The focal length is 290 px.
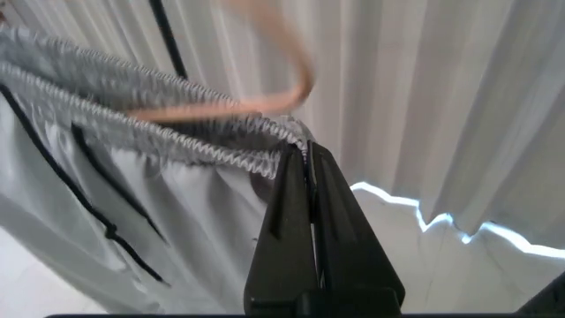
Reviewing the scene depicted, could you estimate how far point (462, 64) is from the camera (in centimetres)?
86.0

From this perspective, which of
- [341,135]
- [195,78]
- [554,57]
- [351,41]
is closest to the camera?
[554,57]

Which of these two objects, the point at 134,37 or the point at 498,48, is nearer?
the point at 498,48

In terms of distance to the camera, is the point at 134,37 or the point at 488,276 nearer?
the point at 488,276

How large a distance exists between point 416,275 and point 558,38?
886 mm

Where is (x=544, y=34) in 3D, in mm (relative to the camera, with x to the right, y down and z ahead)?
(660, -308, 700)

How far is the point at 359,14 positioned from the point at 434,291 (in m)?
1.046

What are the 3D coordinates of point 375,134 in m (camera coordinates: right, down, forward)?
(0.421, -0.101, 1.249)

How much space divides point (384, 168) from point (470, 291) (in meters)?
0.582

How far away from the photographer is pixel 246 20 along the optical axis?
1.185 m

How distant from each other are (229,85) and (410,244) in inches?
47.07

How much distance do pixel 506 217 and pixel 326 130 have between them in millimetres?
810

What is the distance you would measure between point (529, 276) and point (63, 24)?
2.946m

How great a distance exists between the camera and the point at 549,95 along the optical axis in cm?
76.2

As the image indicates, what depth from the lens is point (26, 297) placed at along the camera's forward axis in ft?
3.926

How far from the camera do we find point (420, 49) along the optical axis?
2.964ft

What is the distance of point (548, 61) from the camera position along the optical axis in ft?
2.381

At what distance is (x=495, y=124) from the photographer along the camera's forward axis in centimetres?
88.8

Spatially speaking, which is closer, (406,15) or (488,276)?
(406,15)

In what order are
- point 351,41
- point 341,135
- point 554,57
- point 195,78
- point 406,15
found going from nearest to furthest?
point 554,57
point 406,15
point 351,41
point 341,135
point 195,78

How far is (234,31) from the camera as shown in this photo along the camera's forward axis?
1292 millimetres

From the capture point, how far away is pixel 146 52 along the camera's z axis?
1.667 meters

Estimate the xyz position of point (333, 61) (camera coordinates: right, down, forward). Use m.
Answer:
(0.212, -0.383, 1.129)
